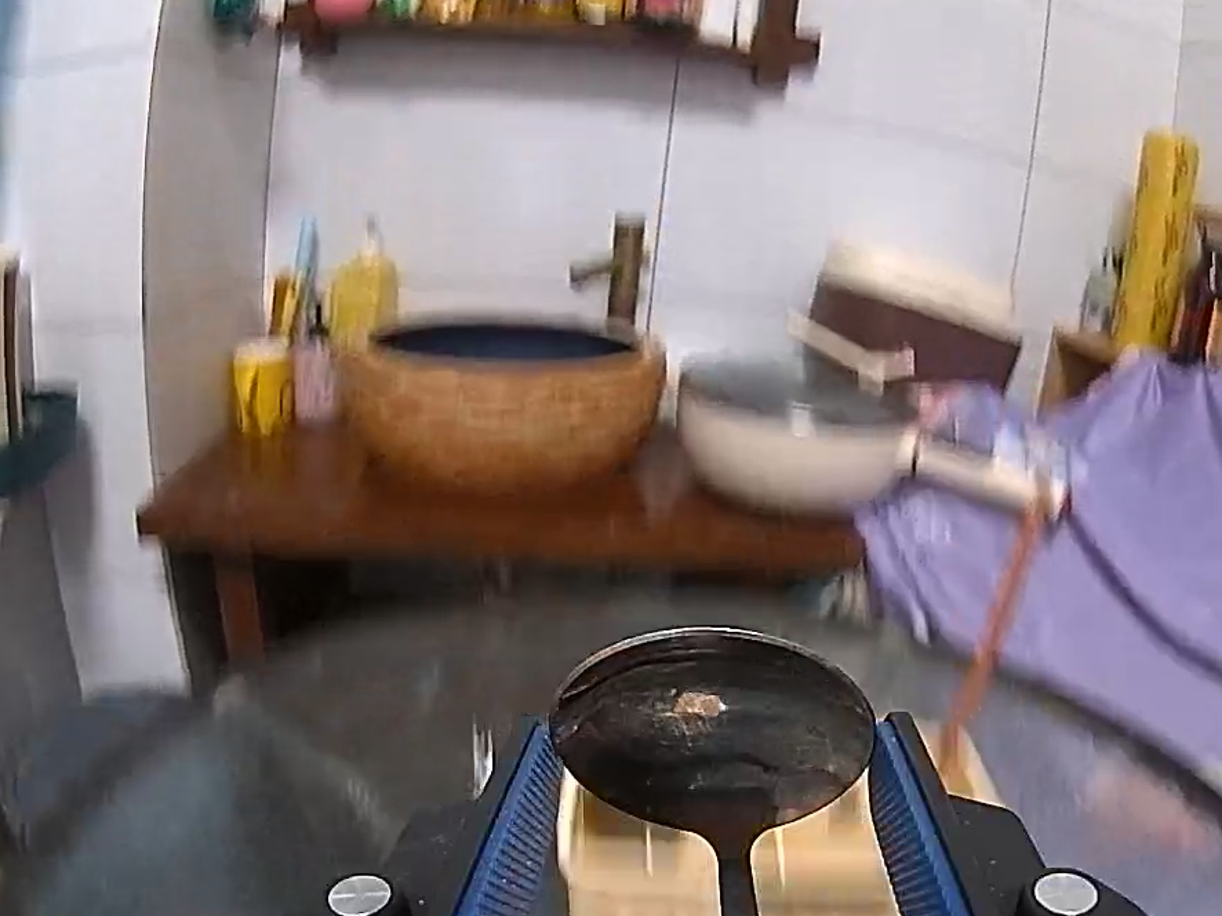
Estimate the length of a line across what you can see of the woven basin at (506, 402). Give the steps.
Physical span ~ 35.9 cm
Edge pixels: (339, 406), (657, 406)
Span in the image = 657 - 339 = 318 px
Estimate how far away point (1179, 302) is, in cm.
106.7
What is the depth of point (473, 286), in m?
1.167
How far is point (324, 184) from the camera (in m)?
1.067
